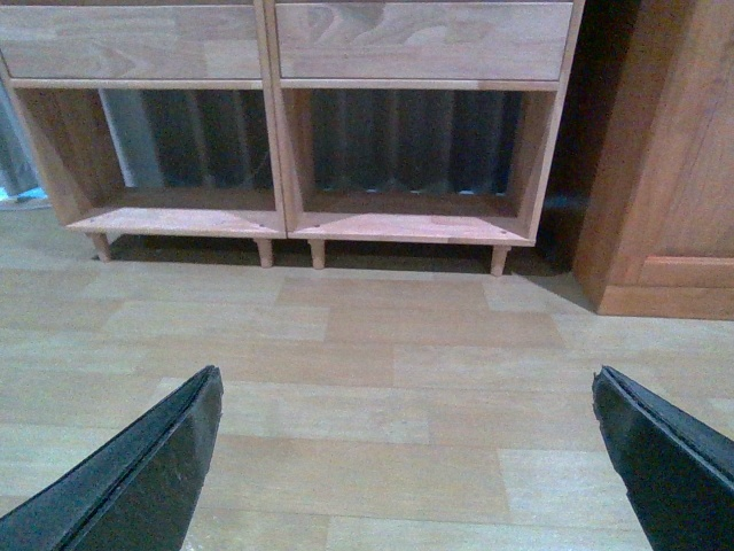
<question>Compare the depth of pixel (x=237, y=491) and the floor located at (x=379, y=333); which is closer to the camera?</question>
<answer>That would be pixel (x=237, y=491).</answer>
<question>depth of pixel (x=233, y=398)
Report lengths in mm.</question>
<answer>Its depth is about 821 millimetres.</answer>
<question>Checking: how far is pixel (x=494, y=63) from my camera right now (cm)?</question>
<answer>87.1 centimetres from the camera.</answer>
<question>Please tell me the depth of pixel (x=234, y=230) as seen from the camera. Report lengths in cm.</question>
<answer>113.7 centimetres, roughly.</answer>
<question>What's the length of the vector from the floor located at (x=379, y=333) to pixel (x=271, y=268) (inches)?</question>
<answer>That's roughly 15.1 inches.</answer>
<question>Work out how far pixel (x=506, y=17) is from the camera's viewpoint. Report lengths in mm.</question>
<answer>827 millimetres from the camera.</answer>
